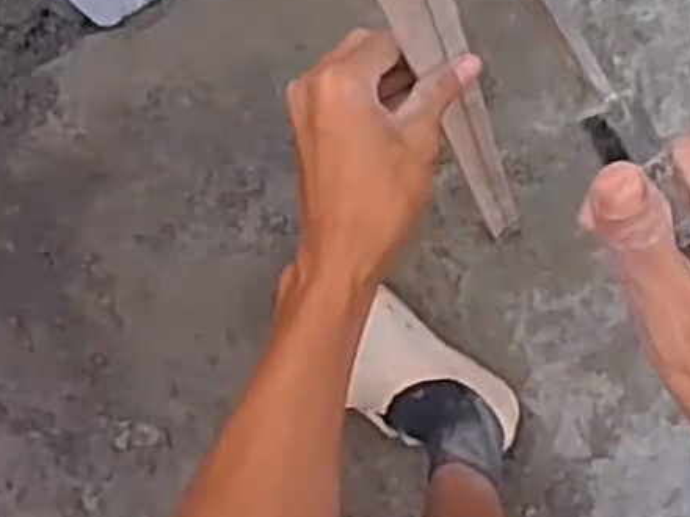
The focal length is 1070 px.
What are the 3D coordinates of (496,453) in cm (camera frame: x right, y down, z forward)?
(15.2, 19.3, 110.9)

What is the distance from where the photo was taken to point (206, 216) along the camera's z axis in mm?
1168

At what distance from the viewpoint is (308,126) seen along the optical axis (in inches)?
20.93

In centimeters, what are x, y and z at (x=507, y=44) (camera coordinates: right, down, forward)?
(17.5, -23.3, 113.9)

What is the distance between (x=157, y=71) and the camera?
1097 mm

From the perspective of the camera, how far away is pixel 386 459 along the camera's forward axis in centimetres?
122.4

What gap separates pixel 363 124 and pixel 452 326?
675 mm

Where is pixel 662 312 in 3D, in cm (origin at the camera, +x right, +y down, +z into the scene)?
(10.4, 1.7, 35.5)

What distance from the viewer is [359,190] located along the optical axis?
51.6cm

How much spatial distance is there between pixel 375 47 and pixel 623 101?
213mm

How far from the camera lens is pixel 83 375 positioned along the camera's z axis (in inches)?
48.29

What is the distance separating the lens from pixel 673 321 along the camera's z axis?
35.4cm

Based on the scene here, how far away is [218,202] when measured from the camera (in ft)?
3.821

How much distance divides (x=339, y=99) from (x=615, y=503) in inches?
31.90

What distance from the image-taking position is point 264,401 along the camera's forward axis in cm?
45.7
